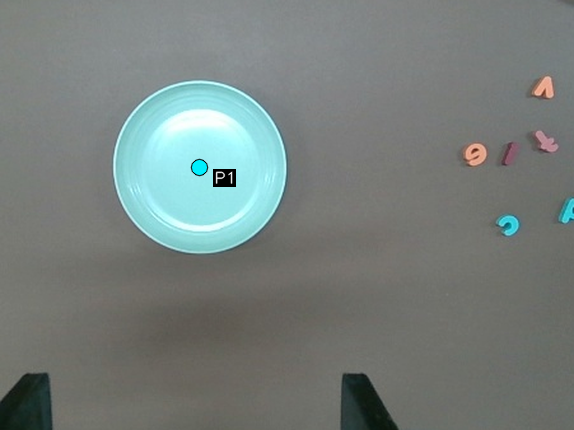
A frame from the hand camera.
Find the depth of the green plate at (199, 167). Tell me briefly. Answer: The green plate at (199, 167) sits about 23 inches away.
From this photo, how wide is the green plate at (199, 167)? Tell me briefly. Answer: Looks like 8 inches.
